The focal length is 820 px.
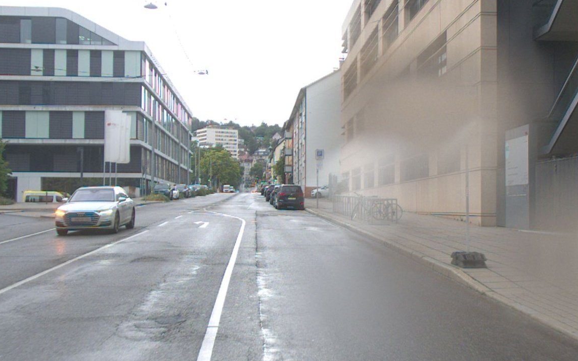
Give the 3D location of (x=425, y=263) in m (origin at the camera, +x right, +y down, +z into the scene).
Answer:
(2.69, 1.56, 16.06)

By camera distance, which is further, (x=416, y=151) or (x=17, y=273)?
(x=416, y=151)

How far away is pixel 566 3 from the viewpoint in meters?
28.4

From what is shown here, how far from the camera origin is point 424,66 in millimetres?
40688

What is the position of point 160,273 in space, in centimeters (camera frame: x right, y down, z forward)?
(-222, 153, 1424)

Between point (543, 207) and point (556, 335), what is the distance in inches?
671

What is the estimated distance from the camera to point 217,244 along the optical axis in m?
20.3

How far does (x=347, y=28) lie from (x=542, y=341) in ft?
216

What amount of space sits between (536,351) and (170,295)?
5.52 meters

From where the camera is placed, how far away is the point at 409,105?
143 feet

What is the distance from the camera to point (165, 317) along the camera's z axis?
9.63 metres

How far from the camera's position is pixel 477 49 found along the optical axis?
30179 millimetres

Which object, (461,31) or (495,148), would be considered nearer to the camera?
(495,148)

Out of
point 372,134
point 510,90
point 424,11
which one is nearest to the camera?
point 510,90

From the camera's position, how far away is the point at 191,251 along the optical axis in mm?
18758

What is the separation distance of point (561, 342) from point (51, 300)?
6718mm

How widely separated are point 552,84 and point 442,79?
5.63 meters

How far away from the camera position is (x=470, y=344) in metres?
7.95

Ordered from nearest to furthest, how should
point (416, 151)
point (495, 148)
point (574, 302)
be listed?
point (574, 302), point (495, 148), point (416, 151)

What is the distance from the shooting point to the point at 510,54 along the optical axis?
31628 millimetres

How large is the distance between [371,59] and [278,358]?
56.1m

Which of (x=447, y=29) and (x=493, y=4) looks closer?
(x=493, y=4)

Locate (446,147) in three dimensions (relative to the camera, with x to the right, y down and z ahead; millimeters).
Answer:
(7106, -1411, 36614)
